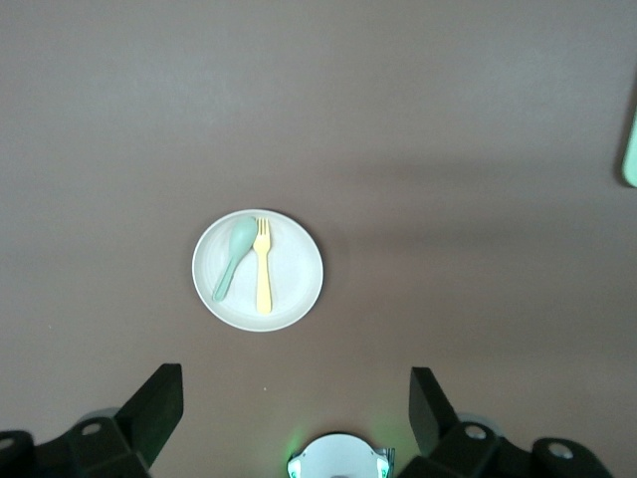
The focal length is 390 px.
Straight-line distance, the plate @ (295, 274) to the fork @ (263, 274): 2.0 inches.
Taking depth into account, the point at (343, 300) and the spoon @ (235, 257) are 7.4 inches apart.
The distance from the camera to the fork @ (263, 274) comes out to 23.9 inches.
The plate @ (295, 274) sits 24.1 inches from the camera.
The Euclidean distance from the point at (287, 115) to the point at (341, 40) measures 4.8 inches.
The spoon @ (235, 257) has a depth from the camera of 23.2 inches.
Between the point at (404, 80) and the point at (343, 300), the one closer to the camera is the point at (404, 80).
